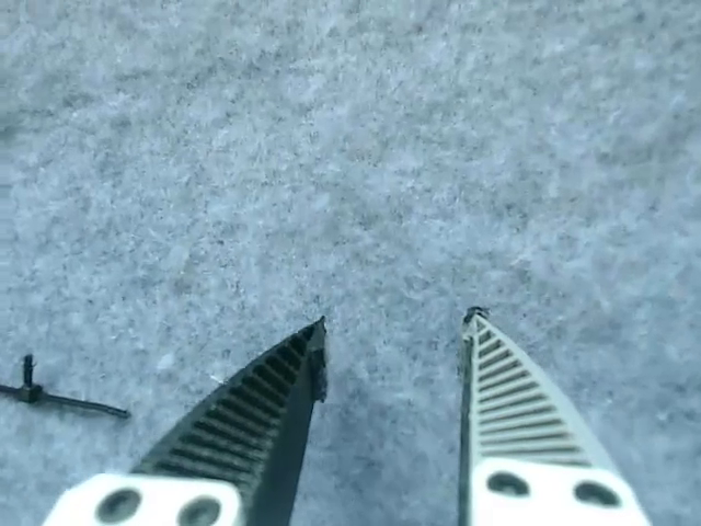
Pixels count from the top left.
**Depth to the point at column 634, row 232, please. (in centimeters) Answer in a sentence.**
The depth of the point at column 634, row 232 is 12 cm.

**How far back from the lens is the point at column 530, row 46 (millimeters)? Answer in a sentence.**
In this image, the depth of the point at column 530, row 46 is roughly 134 mm.

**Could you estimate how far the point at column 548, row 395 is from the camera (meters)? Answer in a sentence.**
The estimated depth of the point at column 548, row 395 from the camera is 0.09 m.

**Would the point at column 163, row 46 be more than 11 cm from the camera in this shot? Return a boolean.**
True

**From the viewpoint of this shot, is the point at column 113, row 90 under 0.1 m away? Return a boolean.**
False

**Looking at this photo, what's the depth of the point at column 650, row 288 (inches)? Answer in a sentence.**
The camera sees the point at column 650, row 288 at a depth of 5 in.

